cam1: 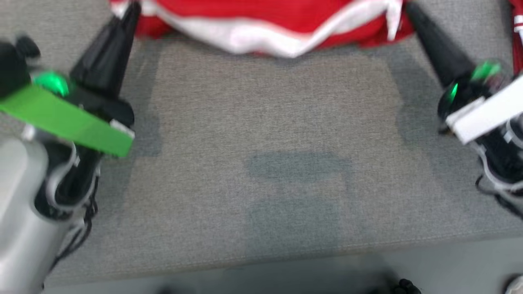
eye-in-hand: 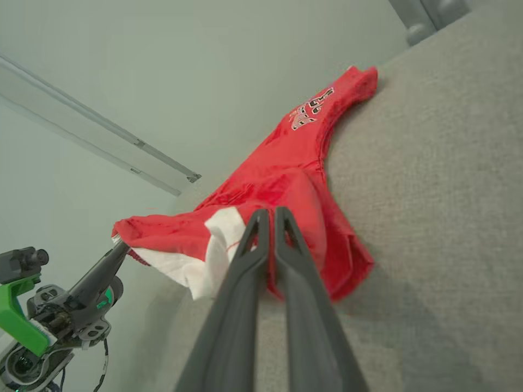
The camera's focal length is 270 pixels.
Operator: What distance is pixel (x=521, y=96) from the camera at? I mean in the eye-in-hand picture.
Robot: 0.15 metres
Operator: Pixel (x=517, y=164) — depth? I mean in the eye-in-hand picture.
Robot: 0.13 metres
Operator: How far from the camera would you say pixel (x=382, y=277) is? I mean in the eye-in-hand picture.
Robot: 0.16 metres
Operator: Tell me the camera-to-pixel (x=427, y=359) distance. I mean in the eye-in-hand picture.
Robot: 0.12 metres
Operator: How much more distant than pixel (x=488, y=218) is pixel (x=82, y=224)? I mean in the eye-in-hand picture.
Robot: 0.72 metres
